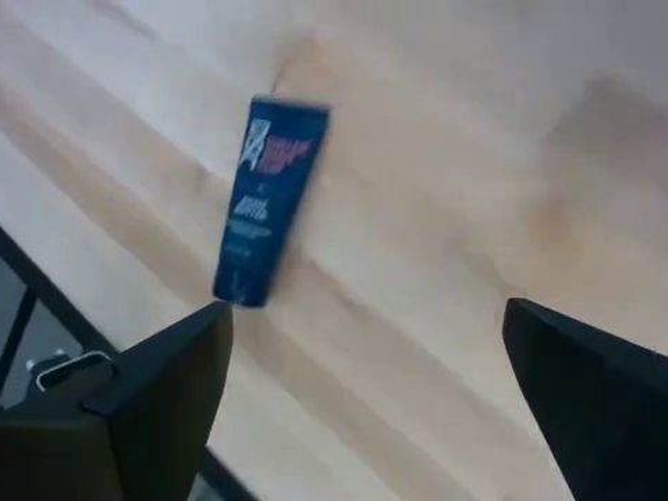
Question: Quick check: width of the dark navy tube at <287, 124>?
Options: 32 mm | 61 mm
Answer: 32 mm

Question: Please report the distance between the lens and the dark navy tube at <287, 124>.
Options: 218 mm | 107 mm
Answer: 218 mm

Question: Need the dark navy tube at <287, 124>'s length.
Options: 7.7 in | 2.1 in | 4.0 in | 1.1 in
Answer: 4.0 in

